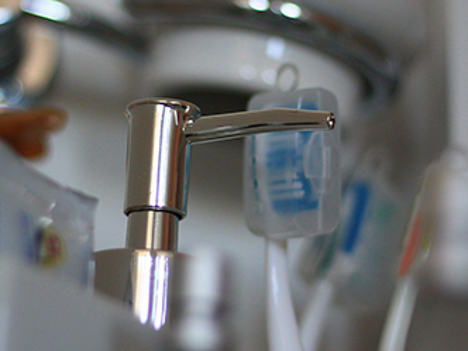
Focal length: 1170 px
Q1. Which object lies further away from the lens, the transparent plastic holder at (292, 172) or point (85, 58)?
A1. Point (85, 58).

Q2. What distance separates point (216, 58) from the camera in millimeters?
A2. 440 mm.

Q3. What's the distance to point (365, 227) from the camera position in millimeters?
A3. 470 mm.

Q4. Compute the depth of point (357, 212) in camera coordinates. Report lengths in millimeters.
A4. 469 mm.

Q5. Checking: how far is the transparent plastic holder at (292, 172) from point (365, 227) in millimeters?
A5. 136 mm.

